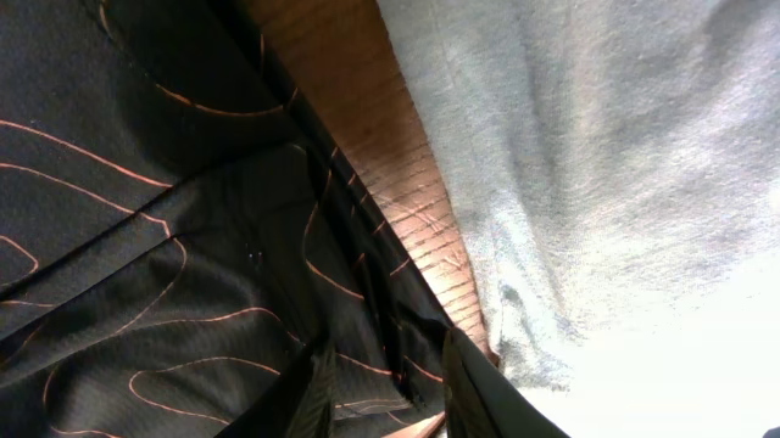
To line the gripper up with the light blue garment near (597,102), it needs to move 0.049 m to the right.
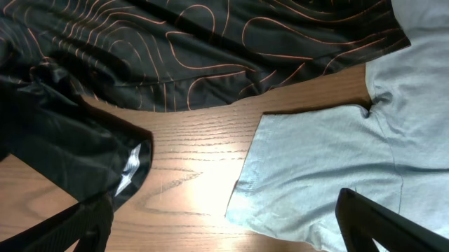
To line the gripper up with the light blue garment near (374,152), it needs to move 0.160 m to the right.
